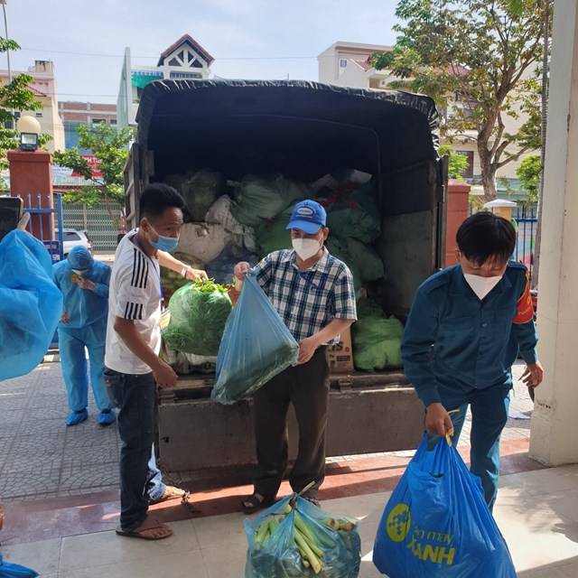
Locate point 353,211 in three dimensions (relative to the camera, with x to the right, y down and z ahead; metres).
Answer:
(0.54, -0.65, 4.58)

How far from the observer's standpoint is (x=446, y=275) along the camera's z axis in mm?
2449

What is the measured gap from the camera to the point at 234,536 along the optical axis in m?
2.91

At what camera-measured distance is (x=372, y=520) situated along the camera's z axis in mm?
3086

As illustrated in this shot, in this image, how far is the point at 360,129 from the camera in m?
4.58

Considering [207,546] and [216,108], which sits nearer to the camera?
[207,546]

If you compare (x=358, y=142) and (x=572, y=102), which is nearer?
(x=572, y=102)

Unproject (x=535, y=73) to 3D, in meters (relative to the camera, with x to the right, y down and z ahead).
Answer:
(5.38, -4.71, 11.93)

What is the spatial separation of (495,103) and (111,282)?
10716mm

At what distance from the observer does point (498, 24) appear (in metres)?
10.9

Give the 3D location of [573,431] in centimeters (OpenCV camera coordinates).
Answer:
(199, 100, 382)

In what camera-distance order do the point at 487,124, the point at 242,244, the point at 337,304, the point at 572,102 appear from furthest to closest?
the point at 487,124, the point at 242,244, the point at 572,102, the point at 337,304

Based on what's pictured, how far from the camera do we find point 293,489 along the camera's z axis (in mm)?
3219

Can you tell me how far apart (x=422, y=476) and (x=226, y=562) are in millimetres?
1139

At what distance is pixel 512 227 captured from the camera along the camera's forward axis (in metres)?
2.34

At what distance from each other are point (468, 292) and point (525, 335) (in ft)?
1.51

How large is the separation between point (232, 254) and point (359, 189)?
4.22 ft

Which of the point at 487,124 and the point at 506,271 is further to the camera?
the point at 487,124

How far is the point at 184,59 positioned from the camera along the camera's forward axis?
131 feet

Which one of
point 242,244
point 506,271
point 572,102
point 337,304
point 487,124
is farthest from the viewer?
point 487,124

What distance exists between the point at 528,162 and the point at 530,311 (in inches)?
558

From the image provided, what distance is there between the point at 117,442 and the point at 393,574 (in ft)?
9.40

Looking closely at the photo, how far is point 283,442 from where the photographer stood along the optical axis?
3191 mm
